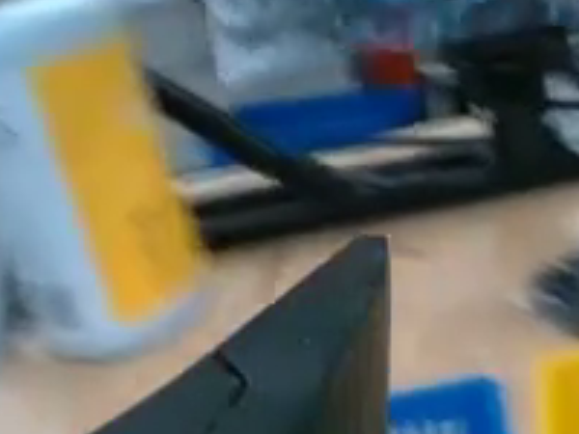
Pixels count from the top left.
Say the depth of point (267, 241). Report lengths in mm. Approximately 689 millimeters.
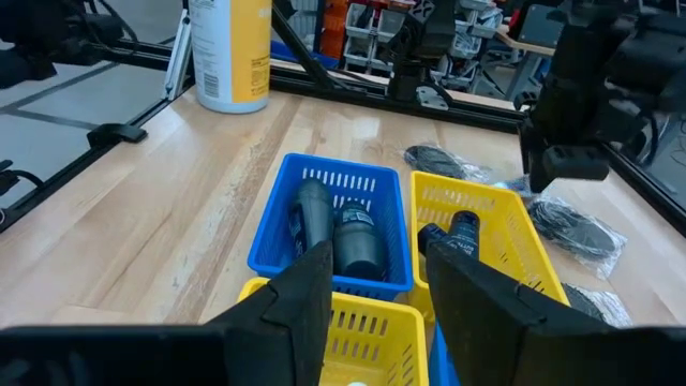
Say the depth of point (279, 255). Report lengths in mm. Approximately 291 millimeters.
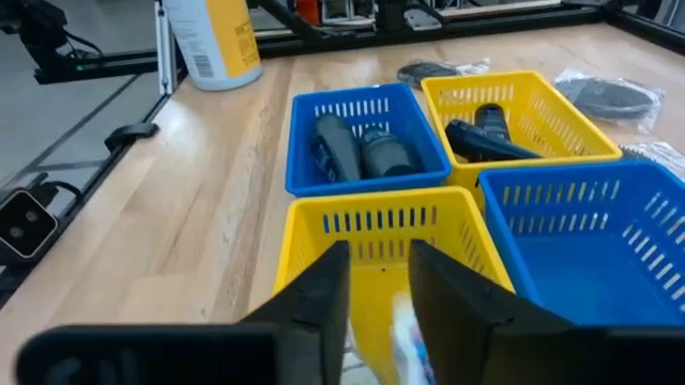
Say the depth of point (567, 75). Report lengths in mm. Approximately 425 millimeters.
